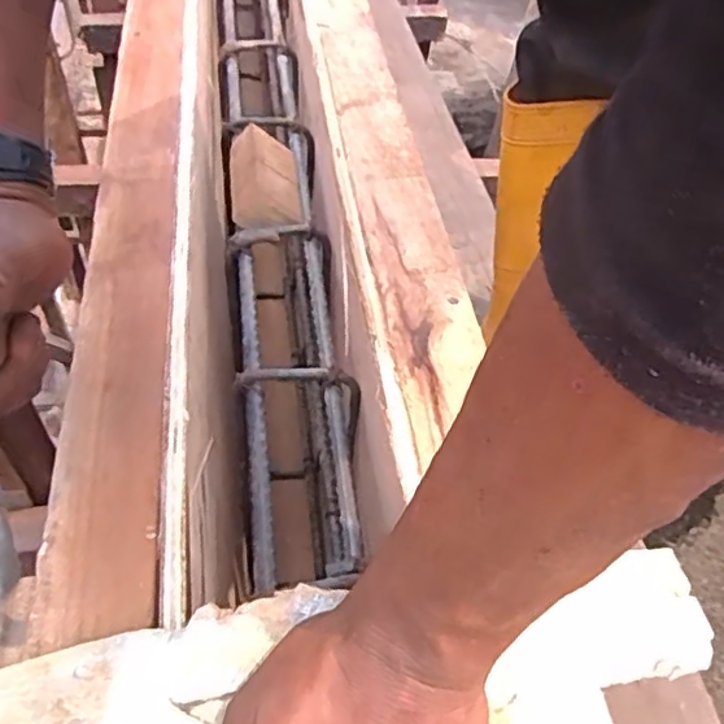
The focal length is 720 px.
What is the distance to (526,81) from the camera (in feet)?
2.062

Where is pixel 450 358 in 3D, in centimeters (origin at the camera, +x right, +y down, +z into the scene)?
(5.4, -0.2, 44.1)

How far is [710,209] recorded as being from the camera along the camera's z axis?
0.123 metres

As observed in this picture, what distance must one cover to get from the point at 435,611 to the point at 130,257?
13.55 inches

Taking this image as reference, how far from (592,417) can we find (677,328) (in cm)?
3.7

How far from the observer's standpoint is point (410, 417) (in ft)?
1.350

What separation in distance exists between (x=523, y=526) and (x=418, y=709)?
10.4 centimetres

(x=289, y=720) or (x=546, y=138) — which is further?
(x=546, y=138)

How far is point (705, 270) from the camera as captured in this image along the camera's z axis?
0.412ft

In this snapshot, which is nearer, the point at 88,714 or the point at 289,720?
the point at 289,720

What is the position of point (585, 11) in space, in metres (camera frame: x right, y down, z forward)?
(0.170, -0.266, 0.550)

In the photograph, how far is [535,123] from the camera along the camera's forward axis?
2.049 ft

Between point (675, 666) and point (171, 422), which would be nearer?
point (675, 666)

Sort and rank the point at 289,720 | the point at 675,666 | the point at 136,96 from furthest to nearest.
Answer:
the point at 136,96 → the point at 675,666 → the point at 289,720

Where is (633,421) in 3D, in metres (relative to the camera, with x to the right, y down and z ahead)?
(0.059, 0.013, 0.157)

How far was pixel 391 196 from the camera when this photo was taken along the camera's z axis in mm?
540

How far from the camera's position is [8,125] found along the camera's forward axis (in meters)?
0.321

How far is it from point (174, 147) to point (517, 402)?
458 mm

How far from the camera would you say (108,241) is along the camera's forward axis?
0.500m

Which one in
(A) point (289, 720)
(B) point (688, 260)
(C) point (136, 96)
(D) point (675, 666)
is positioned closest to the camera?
(B) point (688, 260)

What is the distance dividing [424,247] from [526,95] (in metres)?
0.220

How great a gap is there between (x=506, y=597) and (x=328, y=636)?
0.275ft

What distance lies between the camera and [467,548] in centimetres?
21.9
